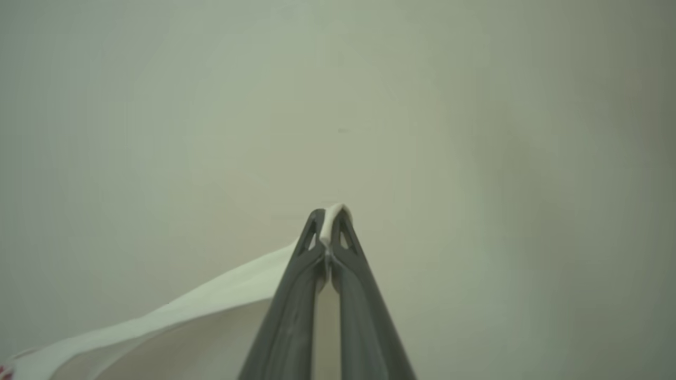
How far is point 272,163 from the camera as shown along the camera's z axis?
1.177ft

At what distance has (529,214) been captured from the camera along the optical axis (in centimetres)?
36.3

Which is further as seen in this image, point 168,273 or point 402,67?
point 402,67

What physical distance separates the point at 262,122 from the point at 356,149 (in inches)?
5.46

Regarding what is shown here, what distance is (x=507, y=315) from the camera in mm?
363

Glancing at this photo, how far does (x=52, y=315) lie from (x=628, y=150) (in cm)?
88.6

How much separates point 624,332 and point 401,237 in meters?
0.38

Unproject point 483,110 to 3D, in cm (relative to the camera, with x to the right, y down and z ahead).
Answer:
(21.0, -14.6, 37.3)

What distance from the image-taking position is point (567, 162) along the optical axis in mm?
376

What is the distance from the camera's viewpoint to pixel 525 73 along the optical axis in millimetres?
394

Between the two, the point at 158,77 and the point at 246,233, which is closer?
the point at 246,233

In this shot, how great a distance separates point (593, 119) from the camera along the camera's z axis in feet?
1.27

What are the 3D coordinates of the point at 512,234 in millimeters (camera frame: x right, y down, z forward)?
(242, 35, 359)

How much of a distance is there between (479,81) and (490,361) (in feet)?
1.35

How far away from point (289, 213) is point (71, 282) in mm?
325

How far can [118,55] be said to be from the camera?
0.39 metres

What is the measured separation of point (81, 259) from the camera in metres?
0.35

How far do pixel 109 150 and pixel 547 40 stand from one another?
27.76 inches

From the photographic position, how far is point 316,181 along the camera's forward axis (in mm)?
356

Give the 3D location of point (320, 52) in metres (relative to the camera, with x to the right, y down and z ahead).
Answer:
(-0.030, -0.244, 0.398)
